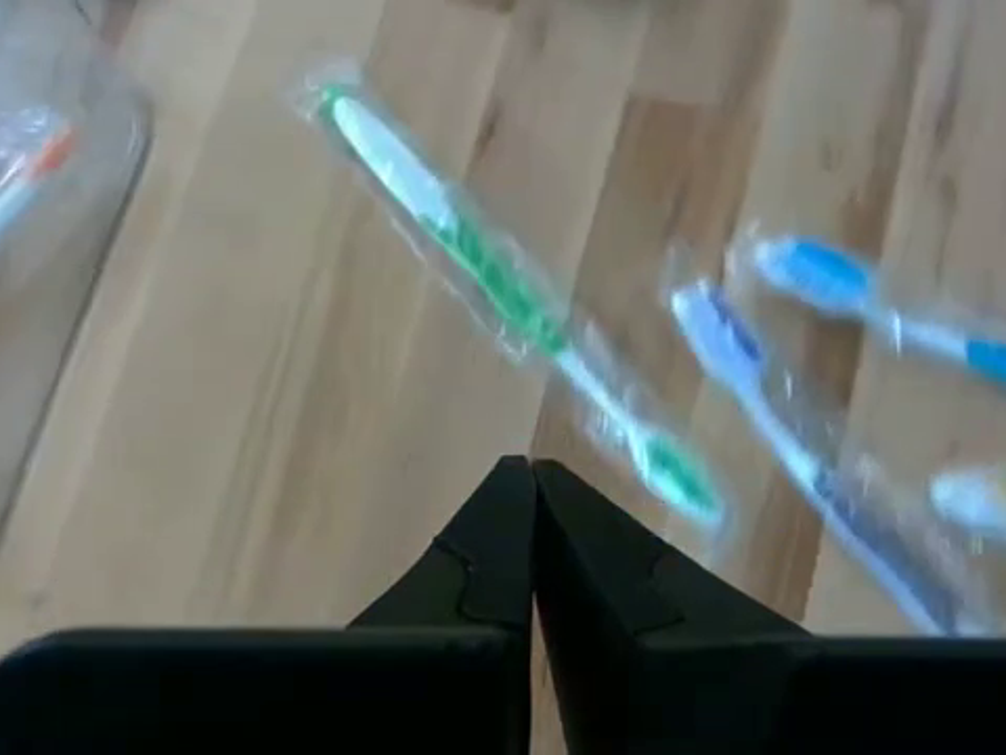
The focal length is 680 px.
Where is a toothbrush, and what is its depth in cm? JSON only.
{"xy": [430, 200], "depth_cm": 21.6}
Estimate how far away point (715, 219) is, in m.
0.21
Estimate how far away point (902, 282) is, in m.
0.20
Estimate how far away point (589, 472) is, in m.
0.20
